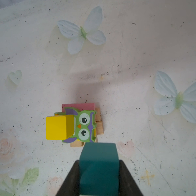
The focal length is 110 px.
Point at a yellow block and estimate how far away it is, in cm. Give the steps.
Position in the image: (58, 127)
Edge pixels: (46, 127), (73, 127)
Size in pixels = 73 - 46 = 27 px
True size ≈ 3.8 cm
Depth = focal length · true size / size in pixels = 110 · 3.8 / 27 = 15.5 cm
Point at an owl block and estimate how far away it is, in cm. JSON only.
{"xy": [84, 126], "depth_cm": 17.3}
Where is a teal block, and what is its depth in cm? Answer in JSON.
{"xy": [98, 153], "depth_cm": 9.1}
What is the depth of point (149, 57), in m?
0.226
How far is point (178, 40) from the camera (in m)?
0.220
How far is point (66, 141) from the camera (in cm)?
17.6
